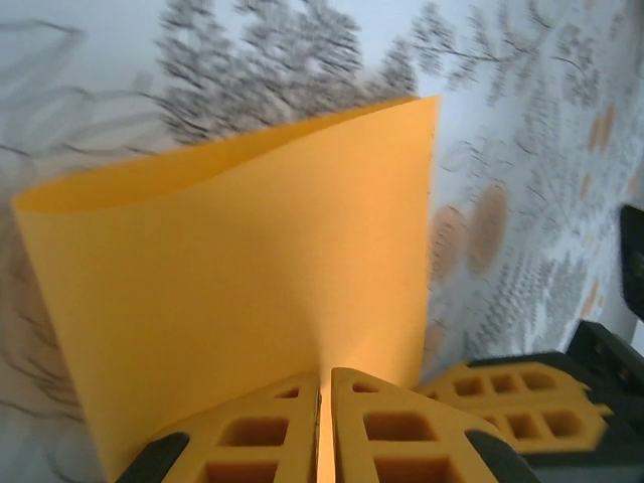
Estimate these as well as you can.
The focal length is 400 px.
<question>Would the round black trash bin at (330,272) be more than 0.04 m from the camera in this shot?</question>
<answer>round black trash bin not visible</answer>
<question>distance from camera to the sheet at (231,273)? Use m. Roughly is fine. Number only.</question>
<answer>0.07</answer>
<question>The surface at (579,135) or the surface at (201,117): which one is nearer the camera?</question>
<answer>surface at (201,117)</answer>
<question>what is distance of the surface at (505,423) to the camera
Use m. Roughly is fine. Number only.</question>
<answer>0.12</answer>
